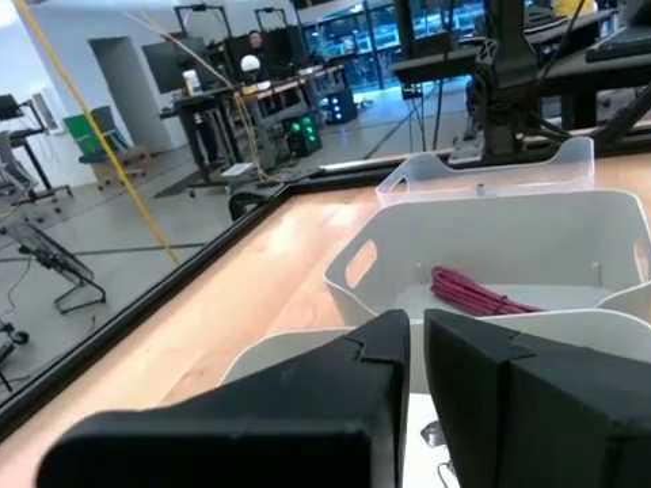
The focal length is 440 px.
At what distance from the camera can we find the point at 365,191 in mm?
711

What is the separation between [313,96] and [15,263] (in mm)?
2986

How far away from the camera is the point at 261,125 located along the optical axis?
12.532 ft

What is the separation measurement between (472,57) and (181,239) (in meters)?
2.65

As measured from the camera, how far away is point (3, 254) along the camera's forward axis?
13.629ft

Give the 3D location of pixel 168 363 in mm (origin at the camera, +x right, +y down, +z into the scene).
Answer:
(-141, 109, 412)

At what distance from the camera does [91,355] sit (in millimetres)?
451

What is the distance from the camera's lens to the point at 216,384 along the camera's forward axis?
363 millimetres

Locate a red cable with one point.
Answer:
(483,293)

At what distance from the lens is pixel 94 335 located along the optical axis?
46.7 centimetres

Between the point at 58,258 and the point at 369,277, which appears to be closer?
the point at 369,277

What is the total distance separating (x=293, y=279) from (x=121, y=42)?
17.569ft

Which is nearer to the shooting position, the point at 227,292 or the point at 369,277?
the point at 369,277

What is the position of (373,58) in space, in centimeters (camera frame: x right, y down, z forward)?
(47.9, -181.3, 428.4)

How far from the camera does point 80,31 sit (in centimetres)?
483.7

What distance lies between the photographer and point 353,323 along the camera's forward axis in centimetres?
29.1

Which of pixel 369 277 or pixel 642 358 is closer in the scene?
pixel 642 358

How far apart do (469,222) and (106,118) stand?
560.3cm
